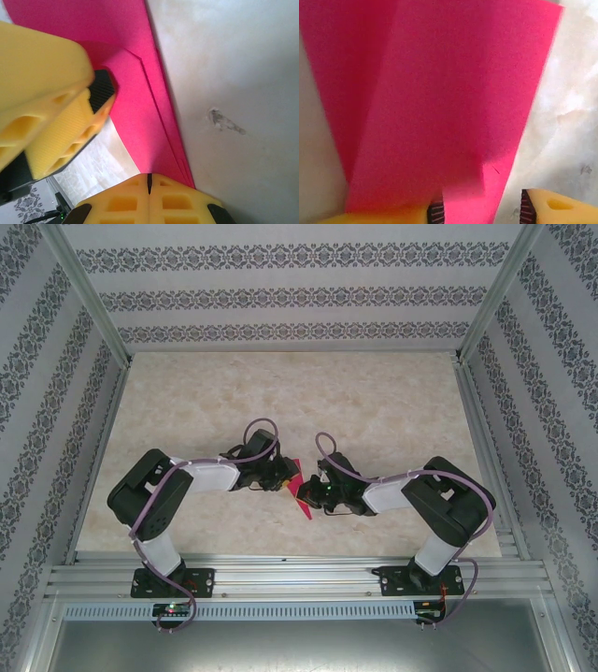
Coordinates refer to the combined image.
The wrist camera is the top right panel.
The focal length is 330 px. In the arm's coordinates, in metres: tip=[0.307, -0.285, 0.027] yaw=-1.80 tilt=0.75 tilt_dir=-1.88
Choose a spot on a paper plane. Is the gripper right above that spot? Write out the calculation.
Paper plane: pixel (444, 97)
Spot straight below the gripper: (463, 186)
Gap right in the image ≈ -0.006 m
Gap up in the image ≈ 0.035 m
Image right, in the arm's axes = (cos(yaw), sin(yaw)) = (cos(-1.80), sin(-1.80)) = (-0.227, -0.974)
Image up, in the arm's axes = (-sin(yaw), cos(yaw)) = (0.974, -0.227)
Move = gap right · image right + gap up · image up = -0.006 · (-0.227, -0.974) + 0.035 · (0.974, -0.227) = (0.035, -0.002) m
Target = tip + move = (0.307, -0.285) + (0.035, -0.002) = (0.342, -0.287) m
Distance to move = √(0.035² + (-0.002)²) = 0.035 m
Lined up (within 0.02 m)? 0.035 ≥ 0.02, so no
